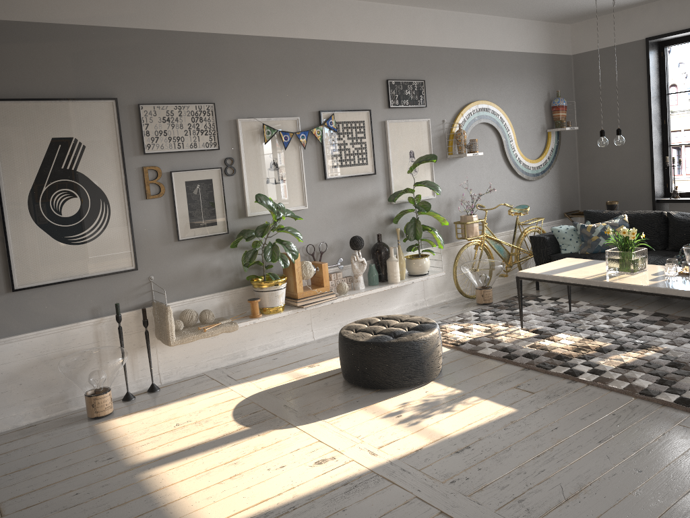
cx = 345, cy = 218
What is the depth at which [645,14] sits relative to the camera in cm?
671

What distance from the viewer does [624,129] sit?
23.2ft

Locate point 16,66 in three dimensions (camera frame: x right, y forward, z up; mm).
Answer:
(-2132, 3870, 984)

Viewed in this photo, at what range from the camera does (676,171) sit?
119 feet

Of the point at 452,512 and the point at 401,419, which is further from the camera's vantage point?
the point at 401,419

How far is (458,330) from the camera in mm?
5113

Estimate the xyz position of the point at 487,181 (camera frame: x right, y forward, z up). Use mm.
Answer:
(1579, 6606, 411)

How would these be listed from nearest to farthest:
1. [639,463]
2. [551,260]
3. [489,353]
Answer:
[639,463] → [489,353] → [551,260]

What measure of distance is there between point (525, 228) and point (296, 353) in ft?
10.4

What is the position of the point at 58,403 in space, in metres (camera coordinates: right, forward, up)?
(-1.94, 4.05, -1.26)

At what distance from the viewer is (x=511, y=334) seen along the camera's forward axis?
487cm

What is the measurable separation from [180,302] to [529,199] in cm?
435

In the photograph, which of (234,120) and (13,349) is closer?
(13,349)

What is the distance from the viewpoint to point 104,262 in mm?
4196

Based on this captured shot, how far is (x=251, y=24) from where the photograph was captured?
4.86m

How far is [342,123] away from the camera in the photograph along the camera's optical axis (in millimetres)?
5394

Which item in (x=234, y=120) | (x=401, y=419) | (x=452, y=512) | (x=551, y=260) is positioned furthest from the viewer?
(x=551, y=260)

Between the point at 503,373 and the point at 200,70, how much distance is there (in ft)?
10.4

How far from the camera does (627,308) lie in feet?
17.4

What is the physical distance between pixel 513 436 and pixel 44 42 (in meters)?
3.79

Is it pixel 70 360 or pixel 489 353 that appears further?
pixel 489 353

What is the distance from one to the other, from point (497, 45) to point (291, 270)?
3641 millimetres

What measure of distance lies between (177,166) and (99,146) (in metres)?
0.58
